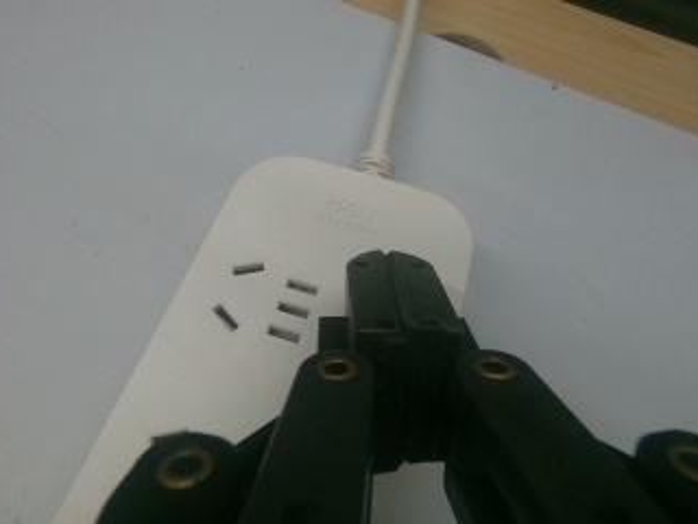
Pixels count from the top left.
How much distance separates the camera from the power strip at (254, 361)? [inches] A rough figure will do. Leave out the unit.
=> 4
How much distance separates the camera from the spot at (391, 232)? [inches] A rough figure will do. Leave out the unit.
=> 5
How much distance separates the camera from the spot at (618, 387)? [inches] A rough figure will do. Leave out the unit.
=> 6
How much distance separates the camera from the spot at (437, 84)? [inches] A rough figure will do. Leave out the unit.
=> 8
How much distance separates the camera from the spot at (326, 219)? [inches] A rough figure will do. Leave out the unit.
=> 5
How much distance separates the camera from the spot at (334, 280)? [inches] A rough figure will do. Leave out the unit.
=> 4
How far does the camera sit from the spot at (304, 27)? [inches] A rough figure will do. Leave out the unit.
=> 8
